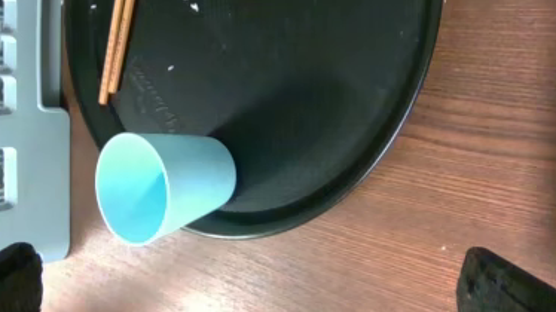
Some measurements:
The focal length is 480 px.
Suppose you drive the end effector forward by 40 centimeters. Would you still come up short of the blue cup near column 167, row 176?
no
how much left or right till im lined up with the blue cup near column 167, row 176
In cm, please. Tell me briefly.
Maybe 5.1 centimeters left.
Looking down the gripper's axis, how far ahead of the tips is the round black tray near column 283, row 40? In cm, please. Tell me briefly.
26.2 centimeters forward.
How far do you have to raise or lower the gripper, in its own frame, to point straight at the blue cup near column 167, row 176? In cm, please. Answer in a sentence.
It's 10.1 centimeters down.
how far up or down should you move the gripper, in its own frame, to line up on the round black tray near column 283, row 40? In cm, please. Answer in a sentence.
Move 3.8 centimeters down.
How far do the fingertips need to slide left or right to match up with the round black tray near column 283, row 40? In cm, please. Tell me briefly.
About 2.4 centimeters right.
